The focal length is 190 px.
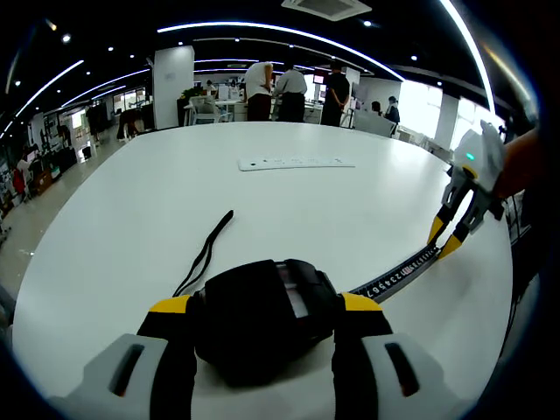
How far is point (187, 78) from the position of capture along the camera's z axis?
3.745m

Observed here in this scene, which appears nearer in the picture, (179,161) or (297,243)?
(297,243)

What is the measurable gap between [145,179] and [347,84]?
10.547 ft

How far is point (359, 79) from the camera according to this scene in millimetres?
4801

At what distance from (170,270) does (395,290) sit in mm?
237

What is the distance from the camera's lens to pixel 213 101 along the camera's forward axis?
2.112 metres

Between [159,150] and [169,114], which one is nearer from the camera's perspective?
[159,150]

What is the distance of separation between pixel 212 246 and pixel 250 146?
1.209 ft

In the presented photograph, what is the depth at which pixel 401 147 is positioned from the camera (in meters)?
0.904

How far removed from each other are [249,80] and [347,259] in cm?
273.4

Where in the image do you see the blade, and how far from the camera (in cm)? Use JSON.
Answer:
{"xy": [398, 276], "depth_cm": 16.1}

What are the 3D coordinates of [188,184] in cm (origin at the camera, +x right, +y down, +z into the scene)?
(-14.6, -5.0, 29.8)

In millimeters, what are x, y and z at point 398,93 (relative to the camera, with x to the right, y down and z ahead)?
(4166, -3929, 4020)

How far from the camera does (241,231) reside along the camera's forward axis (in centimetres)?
21.6

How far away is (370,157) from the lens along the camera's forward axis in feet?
1.760

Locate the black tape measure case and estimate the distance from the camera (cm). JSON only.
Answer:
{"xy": [262, 315], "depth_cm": 6.6}

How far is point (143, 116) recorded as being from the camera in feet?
12.749

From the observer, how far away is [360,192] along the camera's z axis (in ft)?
1.061

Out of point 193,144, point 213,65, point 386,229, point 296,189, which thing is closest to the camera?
point 386,229
